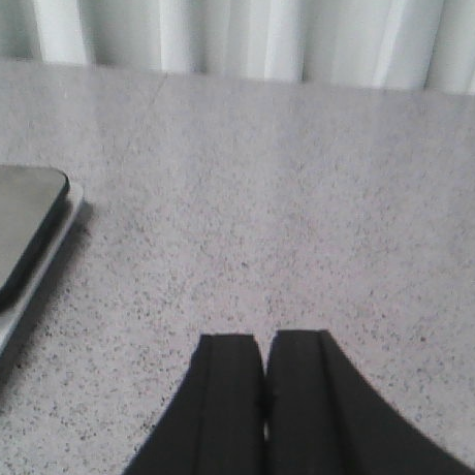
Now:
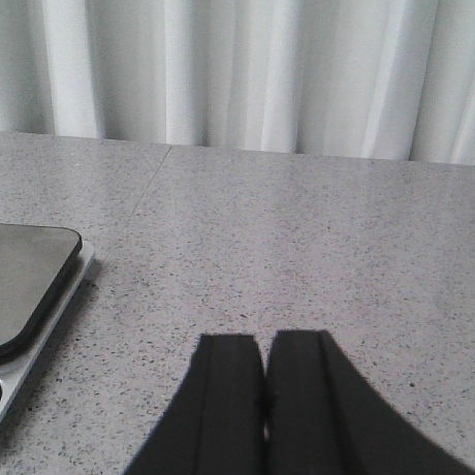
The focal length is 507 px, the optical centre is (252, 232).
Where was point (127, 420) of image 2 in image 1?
[122, 378]
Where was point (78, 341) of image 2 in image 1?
[69, 292]
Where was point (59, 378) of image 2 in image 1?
[49, 332]
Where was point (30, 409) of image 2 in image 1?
[19, 366]
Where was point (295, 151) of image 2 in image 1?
[302, 80]
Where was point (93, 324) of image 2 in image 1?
[85, 274]
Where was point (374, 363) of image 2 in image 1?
[383, 316]
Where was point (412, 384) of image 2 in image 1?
[423, 338]
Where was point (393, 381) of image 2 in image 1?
[403, 335]
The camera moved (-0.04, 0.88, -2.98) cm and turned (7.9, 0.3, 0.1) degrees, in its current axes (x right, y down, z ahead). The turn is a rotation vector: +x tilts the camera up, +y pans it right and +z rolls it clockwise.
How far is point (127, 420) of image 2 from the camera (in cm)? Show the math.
Match in image 1: (122, 378)
Lens distortion: small
With the camera's turn undone = (122, 378) rotated by (-7.9, -0.3, -0.1) degrees = (113, 458)
Disparity in y = 458 - 420 = 38 px
Pixels from centre = 458 - 232 = 226 px
Depth = (focal length * move down - pixels from centre * move ahead) / disparity = (507 * 0.88 - 226 * (-2.98)) / 38 = (446.16 - (-673.48)) / 38 = 1119.64 / 38 = 29.5 cm
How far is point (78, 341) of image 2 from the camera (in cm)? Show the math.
Match in image 1: (69, 292)
Lens distortion: small
With the camera's turn undone = (69, 292) rotated by (-7.9, -0.3, -0.1) degrees = (61, 365)
Disparity in y = 365 - 341 = 24 px
Pixels from centre = 365 - 232 = 133 px
Depth = (focal length * move down - pixels from centre * move ahead) / disparity = (507 * 0.88 - 133 * (-2.98)) / 24 = (446.16 - (-396.34)) / 24 = 842.5 / 24 = 35.1 cm
